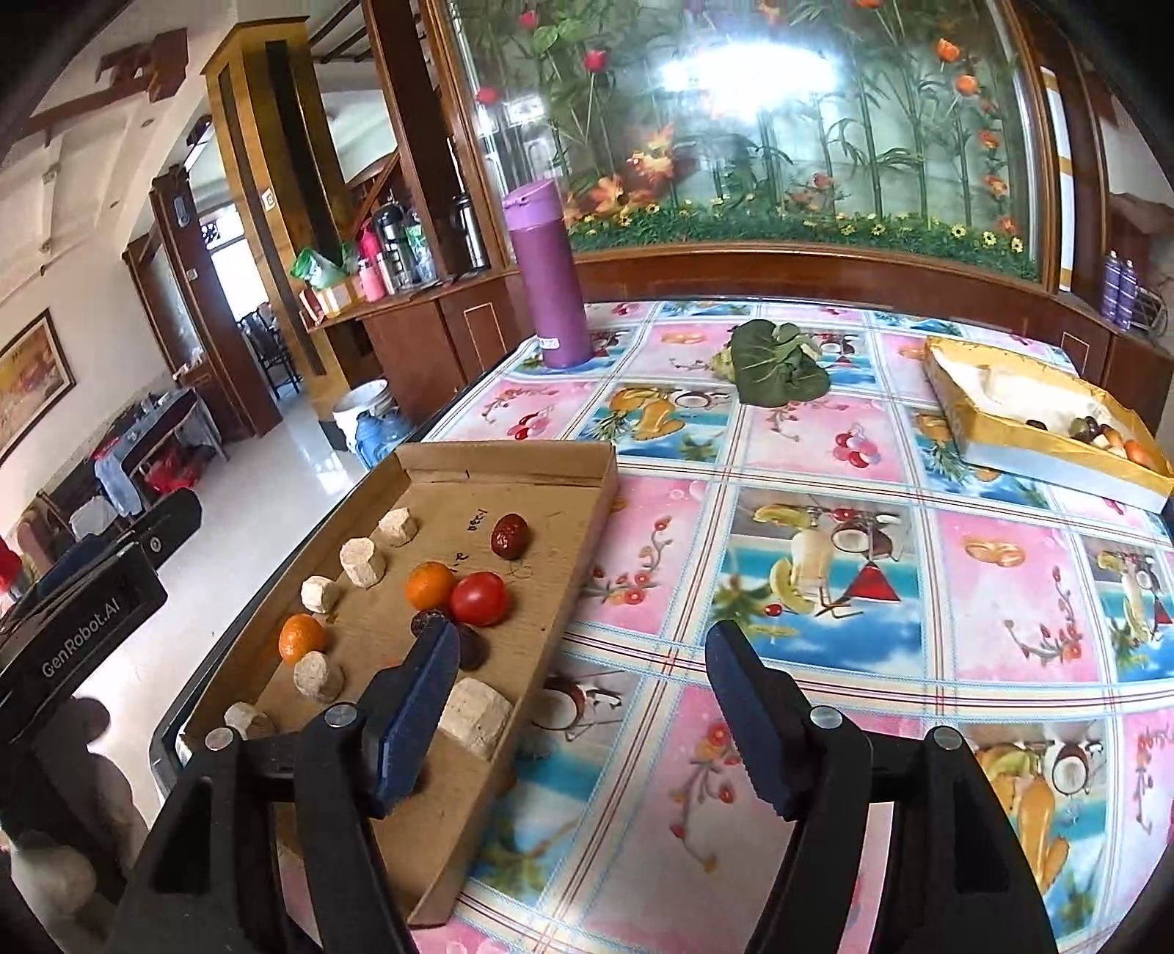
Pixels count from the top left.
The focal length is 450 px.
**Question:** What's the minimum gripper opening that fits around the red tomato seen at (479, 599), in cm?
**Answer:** My estimate is 3 centimetres.

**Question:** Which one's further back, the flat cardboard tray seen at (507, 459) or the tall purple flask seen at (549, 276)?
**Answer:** I think the tall purple flask.

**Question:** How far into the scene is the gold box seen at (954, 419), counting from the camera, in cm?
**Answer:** About 27 centimetres from the camera.

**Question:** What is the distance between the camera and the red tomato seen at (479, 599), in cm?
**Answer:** 24 centimetres, roughly.

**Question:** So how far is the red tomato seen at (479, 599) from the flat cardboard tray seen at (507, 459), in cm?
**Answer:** Around 13 centimetres.

